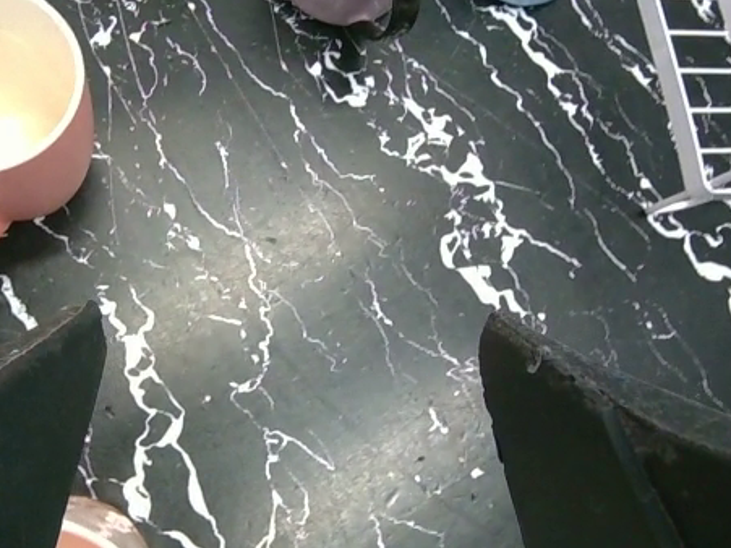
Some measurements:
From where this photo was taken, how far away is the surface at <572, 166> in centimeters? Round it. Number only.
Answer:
42
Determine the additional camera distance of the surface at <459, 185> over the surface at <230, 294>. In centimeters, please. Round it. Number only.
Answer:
6
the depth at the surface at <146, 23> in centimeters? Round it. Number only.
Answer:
35
